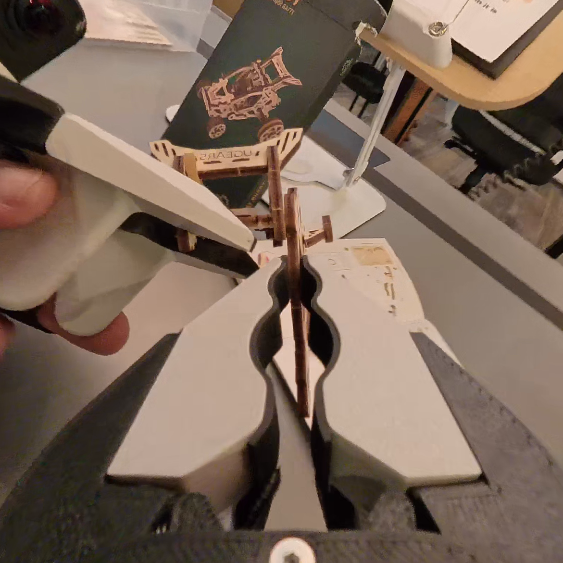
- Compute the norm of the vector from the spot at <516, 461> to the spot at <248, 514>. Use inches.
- 5.9 in
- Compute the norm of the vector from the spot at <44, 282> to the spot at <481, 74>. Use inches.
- 11.7 in
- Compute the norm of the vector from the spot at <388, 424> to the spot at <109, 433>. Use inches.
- 2.0 in
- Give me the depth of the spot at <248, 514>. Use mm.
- 179 mm
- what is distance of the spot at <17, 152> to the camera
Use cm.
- 12.0 cm
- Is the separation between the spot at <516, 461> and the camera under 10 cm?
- yes
